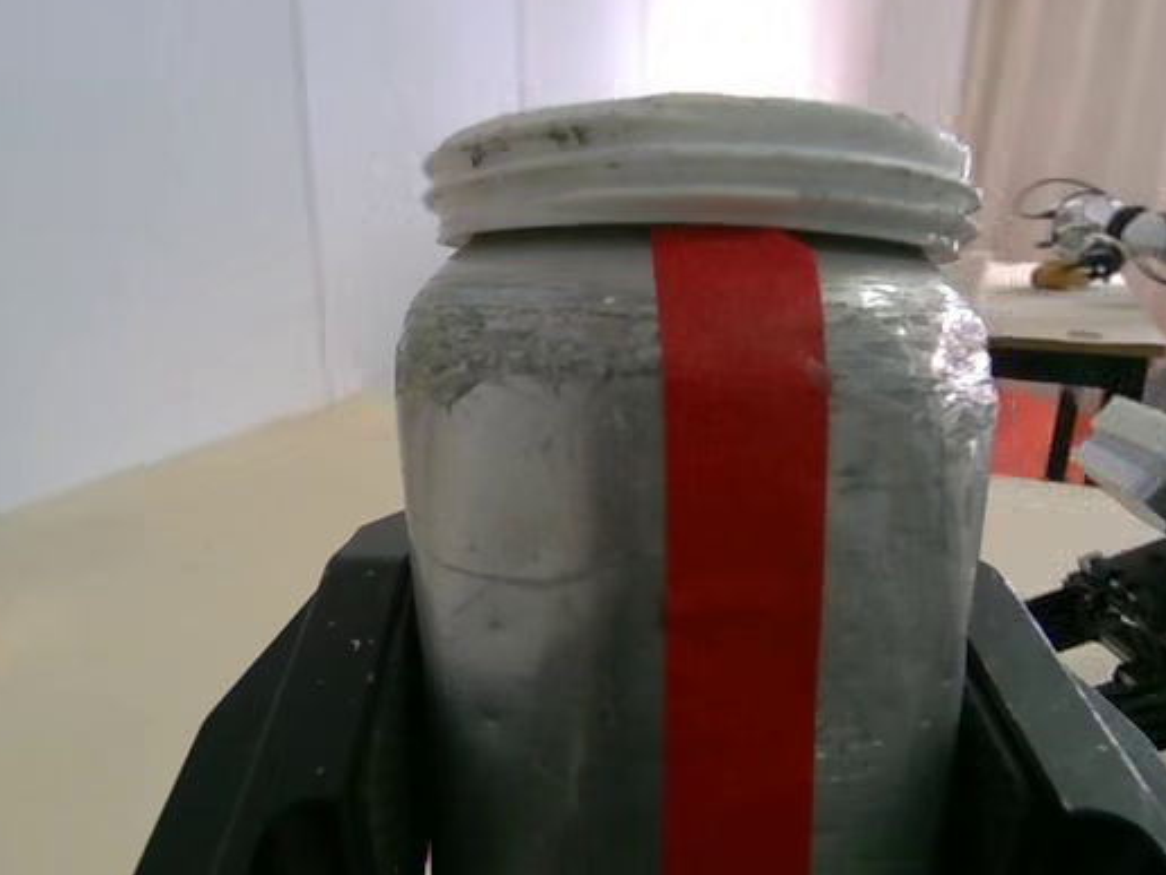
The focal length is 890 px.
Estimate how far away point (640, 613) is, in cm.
5.9
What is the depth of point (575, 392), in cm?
5.7
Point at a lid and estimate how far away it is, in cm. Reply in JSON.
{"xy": [807, 166], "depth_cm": 6.0}
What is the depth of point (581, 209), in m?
0.06
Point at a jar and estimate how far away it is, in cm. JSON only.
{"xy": [697, 396], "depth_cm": 5.6}
